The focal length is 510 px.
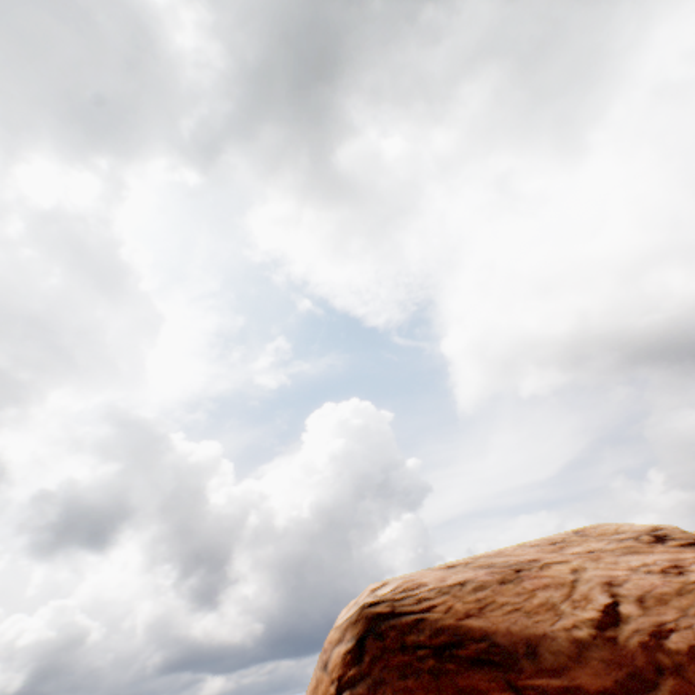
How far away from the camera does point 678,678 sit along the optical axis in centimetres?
631

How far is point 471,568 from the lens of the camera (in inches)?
401

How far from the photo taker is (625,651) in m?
6.76

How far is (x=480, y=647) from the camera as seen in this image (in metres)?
7.13

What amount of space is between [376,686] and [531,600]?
3.00 m

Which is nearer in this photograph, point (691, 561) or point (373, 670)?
point (373, 670)

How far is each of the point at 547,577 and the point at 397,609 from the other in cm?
299

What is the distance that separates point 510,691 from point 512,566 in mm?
3502

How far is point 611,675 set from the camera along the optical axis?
647 centimetres

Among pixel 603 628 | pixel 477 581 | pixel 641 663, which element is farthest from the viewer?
pixel 477 581

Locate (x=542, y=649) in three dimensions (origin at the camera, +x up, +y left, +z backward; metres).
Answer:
(-4.52, -2.85, -6.96)

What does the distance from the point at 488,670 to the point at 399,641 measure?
1.37 m

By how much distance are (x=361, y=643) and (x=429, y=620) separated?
114 centimetres

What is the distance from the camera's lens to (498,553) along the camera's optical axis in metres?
12.1

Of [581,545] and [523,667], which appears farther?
[581,545]

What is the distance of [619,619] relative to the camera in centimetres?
749

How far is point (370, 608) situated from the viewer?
26.7ft

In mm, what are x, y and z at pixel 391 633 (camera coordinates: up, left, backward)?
(-4626, -696, -7581)

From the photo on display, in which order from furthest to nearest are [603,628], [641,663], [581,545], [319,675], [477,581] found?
1. [581,545]
2. [477,581]
3. [319,675]
4. [603,628]
5. [641,663]

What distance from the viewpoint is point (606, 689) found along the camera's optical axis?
20.7 ft

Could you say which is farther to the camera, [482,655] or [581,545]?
[581,545]

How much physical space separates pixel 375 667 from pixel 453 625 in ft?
4.45

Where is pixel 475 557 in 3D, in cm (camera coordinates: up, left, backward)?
(-532, -314, -1189)
